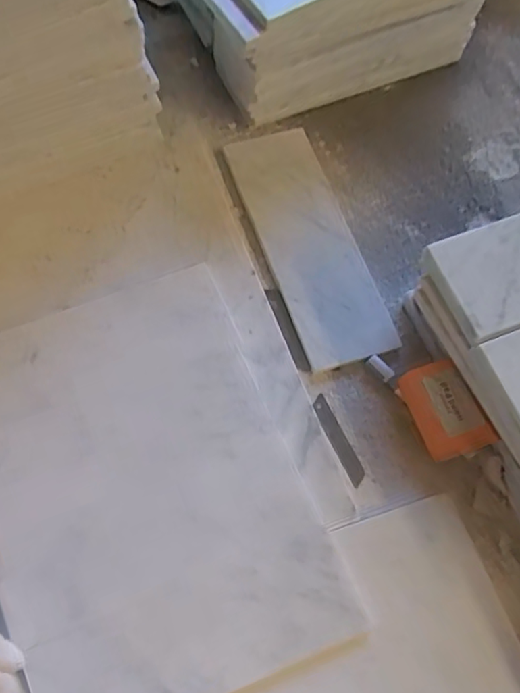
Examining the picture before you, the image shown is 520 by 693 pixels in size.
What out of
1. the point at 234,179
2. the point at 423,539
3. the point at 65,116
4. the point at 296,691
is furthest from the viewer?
the point at 234,179

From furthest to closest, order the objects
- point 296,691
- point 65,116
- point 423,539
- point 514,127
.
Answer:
point 514,127
point 65,116
point 423,539
point 296,691

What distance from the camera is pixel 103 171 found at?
64.4 cm

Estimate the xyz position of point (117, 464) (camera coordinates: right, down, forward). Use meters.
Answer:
(-0.142, 0.117, 0.506)

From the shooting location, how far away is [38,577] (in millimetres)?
441

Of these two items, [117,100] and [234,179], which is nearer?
[117,100]

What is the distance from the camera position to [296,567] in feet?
1.537

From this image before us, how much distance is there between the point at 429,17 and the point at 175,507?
590 millimetres

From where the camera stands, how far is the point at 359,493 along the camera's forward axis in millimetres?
534

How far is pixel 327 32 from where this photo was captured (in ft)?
2.019

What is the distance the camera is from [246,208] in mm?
666

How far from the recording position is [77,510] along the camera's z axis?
48.1 centimetres

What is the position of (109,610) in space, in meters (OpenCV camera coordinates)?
(-0.135, 0.238, 0.438)

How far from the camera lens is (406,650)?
46.2 cm

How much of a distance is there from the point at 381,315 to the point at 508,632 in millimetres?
328

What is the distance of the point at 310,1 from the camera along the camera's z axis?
57.9cm

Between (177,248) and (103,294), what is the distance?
94 mm

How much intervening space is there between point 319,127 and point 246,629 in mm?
576

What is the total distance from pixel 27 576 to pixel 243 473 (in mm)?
224

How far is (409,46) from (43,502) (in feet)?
2.127

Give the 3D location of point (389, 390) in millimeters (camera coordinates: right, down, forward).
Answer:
(131, 52, 589)

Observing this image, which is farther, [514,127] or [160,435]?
[514,127]

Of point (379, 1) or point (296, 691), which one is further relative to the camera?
point (379, 1)
